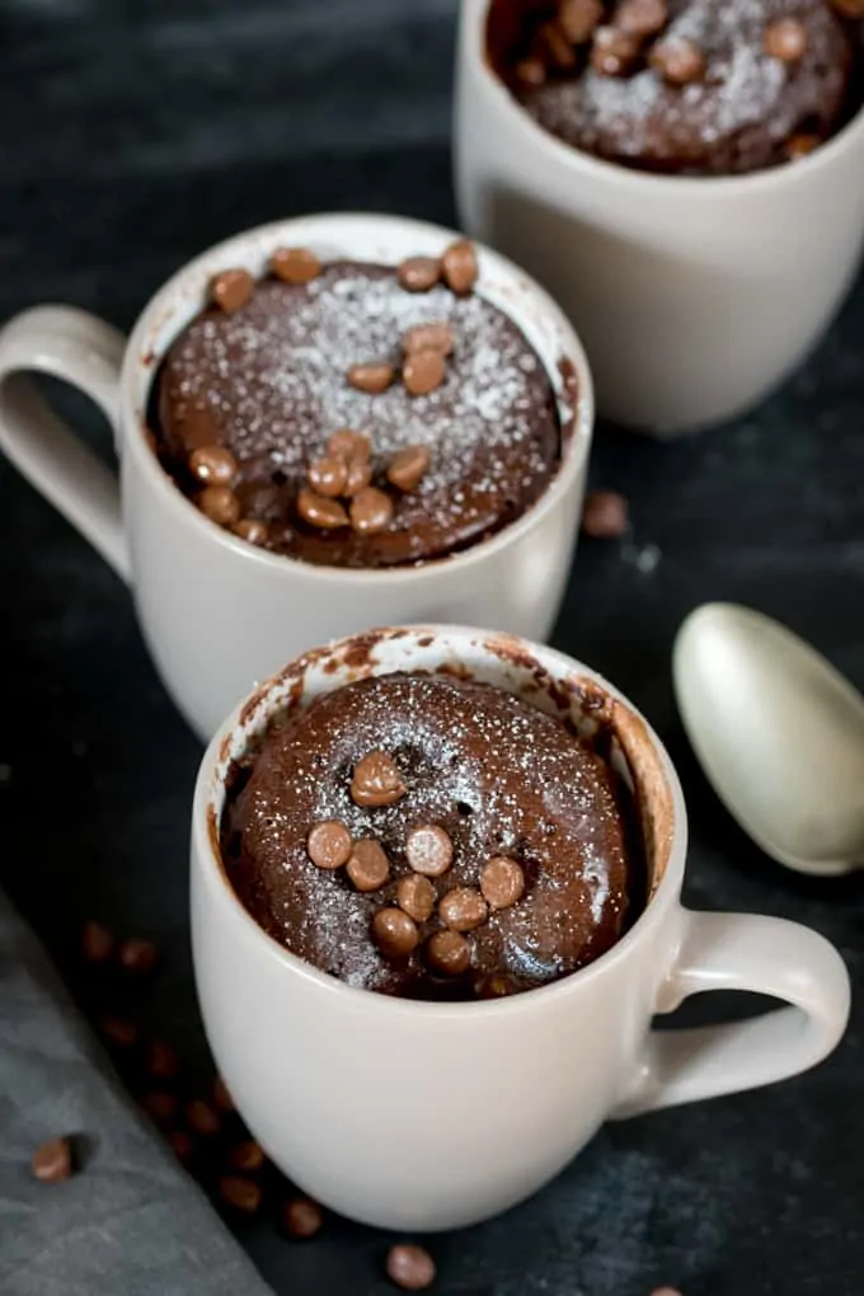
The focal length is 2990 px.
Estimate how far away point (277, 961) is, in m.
0.501
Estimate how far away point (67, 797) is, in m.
0.622
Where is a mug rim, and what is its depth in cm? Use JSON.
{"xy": [402, 1005], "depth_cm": 49.4}
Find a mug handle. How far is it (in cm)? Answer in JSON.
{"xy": [754, 1037], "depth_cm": 54.8}
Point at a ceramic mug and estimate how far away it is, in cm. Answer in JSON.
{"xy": [482, 1061], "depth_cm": 50.3}
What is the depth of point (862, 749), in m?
0.612
